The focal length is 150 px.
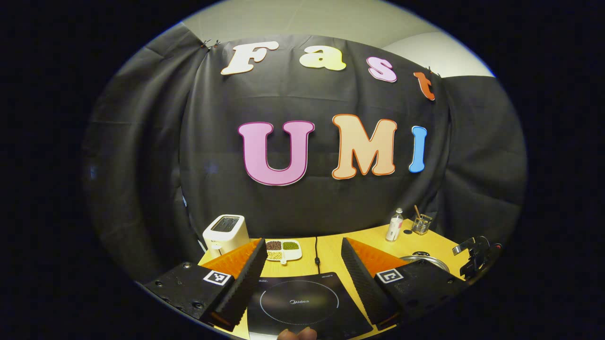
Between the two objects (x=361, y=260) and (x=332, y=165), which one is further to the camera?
(x=332, y=165)

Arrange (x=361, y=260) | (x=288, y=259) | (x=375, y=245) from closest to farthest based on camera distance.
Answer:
(x=361, y=260) → (x=288, y=259) → (x=375, y=245)

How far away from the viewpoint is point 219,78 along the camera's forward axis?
0.519m

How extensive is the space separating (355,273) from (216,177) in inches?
26.20

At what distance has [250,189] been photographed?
2.033 ft

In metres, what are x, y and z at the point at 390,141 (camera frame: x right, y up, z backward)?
(0.409, 0.162, -0.603)

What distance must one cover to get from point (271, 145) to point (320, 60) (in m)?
0.535

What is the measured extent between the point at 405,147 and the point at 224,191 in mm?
903

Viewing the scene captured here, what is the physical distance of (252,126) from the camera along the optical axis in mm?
565

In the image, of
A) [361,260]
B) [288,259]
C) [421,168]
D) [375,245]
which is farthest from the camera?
[421,168]

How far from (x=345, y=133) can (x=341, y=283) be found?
613mm

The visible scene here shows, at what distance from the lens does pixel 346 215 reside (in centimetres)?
68.0

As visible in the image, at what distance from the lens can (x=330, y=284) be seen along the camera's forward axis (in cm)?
31.6

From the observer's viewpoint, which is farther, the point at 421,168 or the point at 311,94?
the point at 421,168

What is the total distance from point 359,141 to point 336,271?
1.917 feet

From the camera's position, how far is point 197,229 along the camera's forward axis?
0.613 m

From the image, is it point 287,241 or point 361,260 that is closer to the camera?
point 361,260

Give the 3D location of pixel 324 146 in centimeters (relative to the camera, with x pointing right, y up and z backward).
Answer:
(8.7, 11.8, -60.1)

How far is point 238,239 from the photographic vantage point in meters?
0.454

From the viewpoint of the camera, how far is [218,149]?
0.575 meters

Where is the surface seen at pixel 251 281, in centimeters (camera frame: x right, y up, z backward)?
(-3.8, -9.3, -7.9)

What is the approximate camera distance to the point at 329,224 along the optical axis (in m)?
0.683

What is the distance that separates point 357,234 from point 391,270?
2.291 feet
